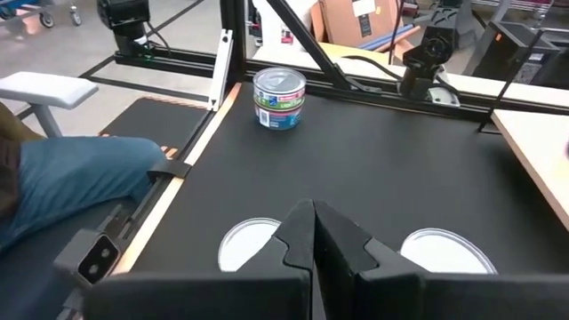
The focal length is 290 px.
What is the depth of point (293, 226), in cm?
8.1
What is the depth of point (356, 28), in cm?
226.9
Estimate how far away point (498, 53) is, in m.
1.99
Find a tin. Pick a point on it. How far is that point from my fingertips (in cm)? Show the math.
Where the fingertips would meet: at (311, 211), depth ≈ 10.9 cm
Tin: at (247, 236), depth ≈ 31.6 cm
Forward = object depth - fingertip depth = 31.6 - 10.9 = 20.7 cm
Right of the fingertips ≈ -4.9 cm
Down from the fingertips ≈ 6.2 cm
Straight-line distance = √(forward² + right² + down²) = √(20.7² + (-4.9)² + 6.2²) = 22.2 cm
